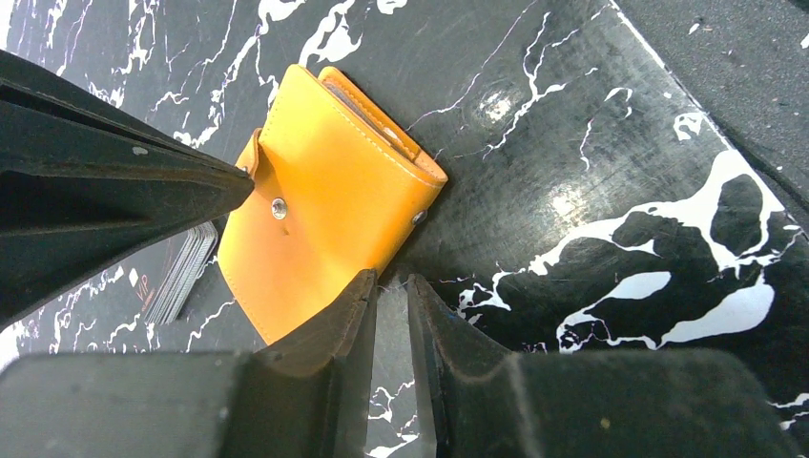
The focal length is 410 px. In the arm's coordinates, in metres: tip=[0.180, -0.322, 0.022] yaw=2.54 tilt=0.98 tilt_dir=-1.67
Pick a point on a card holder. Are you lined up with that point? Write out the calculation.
Card holder: at (349, 181)
Spot straight below the gripper: (404, 278)
Offset right in the picture ≈ -0.010 m
Offset up in the picture ≈ 0.036 m
Picture right, in the arm's axes = (cos(yaw), sin(yaw)) = (cos(2.54), sin(2.54)) = (-0.824, 0.566)
Picture up, in the arm's axes = (-sin(yaw), cos(yaw)) = (-0.566, -0.824)
Move = offset right × picture right + offset up × picture up = -0.010 × (-0.824, 0.566) + 0.036 × (-0.566, -0.824) = (-0.012, -0.035) m
Target = tip + move = (0.180, -0.322) + (-0.012, -0.035) = (0.168, -0.357) m
Distance to move = √((-0.012)² + (-0.035)²) = 0.037 m
Lined up (within 0.02 m)? 0.037 ≥ 0.02, so no
